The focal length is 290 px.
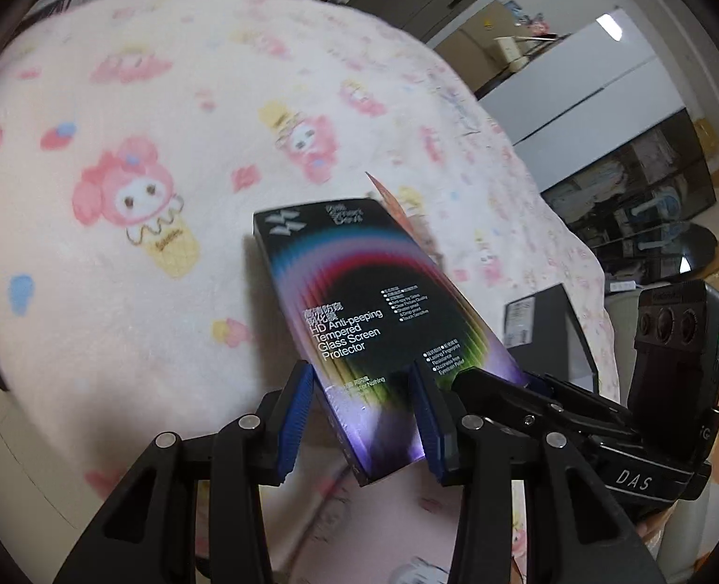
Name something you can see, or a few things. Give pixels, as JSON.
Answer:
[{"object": "blanket", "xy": [125, 104]}]

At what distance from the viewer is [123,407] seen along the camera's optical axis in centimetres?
10.2

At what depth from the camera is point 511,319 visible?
16.98 inches

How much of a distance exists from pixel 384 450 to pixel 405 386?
0.100ft

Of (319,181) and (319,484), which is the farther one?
(319,181)

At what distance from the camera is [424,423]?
8.8 cm

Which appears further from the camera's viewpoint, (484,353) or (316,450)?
(316,450)

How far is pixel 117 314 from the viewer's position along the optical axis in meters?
0.111

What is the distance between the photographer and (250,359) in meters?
0.175

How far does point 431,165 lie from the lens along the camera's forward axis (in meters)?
0.420

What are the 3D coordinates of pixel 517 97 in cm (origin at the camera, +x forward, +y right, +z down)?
(136.4, 102.8, -126.1)

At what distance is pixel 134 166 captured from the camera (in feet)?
0.449

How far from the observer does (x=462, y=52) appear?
4.505 feet

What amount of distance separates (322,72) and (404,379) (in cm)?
42.3

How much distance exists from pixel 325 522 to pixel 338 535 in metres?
0.015

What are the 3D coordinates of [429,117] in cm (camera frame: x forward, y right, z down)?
(45.6, 13.0, -32.1)

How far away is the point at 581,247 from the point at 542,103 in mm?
1022
